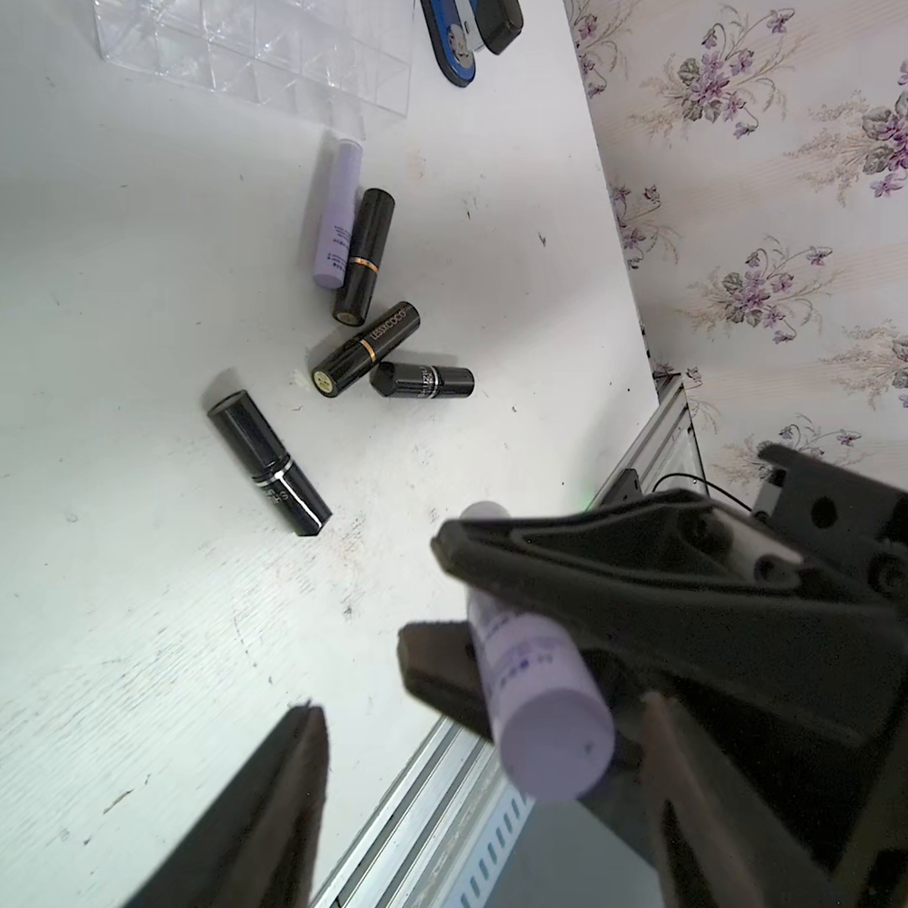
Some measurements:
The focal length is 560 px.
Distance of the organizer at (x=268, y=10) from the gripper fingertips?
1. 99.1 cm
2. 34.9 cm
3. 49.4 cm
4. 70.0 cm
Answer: 2.
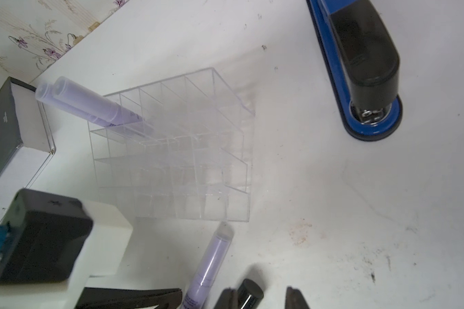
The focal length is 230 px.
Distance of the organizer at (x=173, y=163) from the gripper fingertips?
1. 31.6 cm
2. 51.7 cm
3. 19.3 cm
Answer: 3.
